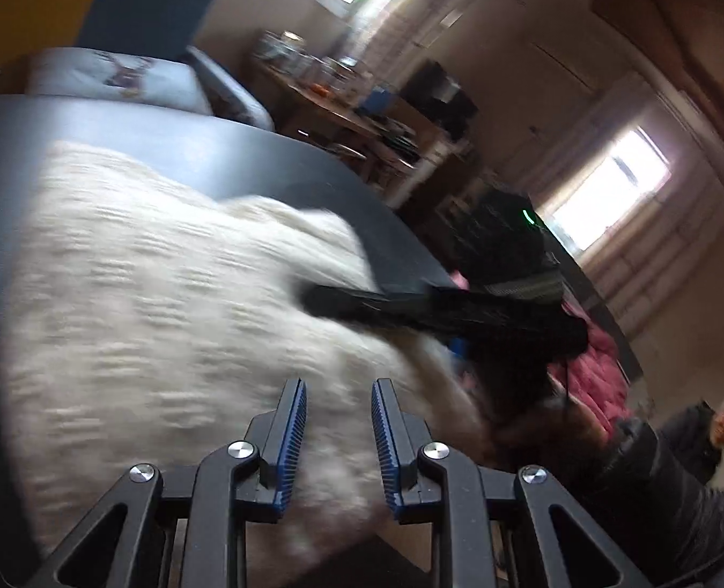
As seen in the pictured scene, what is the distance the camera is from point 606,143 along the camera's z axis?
2.043m

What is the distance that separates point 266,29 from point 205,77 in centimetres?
69.8

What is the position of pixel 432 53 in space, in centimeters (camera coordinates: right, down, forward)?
(50.7, -163.3, 178.6)

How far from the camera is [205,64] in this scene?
63.1 centimetres

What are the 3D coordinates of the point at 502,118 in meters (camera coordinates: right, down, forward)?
(1.217, -1.494, 2.359)

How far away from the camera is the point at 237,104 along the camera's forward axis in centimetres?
59.7

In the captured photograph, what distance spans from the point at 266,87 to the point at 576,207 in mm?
2557

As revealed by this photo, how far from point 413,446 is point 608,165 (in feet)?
10.410

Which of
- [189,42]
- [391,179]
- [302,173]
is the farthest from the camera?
[391,179]

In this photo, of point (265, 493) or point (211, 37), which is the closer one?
point (265, 493)

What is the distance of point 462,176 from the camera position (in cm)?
261.4

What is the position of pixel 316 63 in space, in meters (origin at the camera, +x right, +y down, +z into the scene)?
(-0.163, -0.906, 1.062)

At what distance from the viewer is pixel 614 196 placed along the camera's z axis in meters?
2.179

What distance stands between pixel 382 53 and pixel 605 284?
250.8 centimetres

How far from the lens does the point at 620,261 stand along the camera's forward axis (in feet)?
7.284

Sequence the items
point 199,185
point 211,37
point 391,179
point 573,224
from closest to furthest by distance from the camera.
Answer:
1. point 199,185
2. point 211,37
3. point 391,179
4. point 573,224

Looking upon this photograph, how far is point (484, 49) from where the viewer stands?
2.005m

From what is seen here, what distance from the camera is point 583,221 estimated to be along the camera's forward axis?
237.0 centimetres

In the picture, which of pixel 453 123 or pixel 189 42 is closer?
pixel 189 42

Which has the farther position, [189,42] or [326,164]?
[189,42]

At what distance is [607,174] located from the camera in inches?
84.65

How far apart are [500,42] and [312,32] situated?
182.0 centimetres

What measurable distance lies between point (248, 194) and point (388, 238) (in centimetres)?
21.7
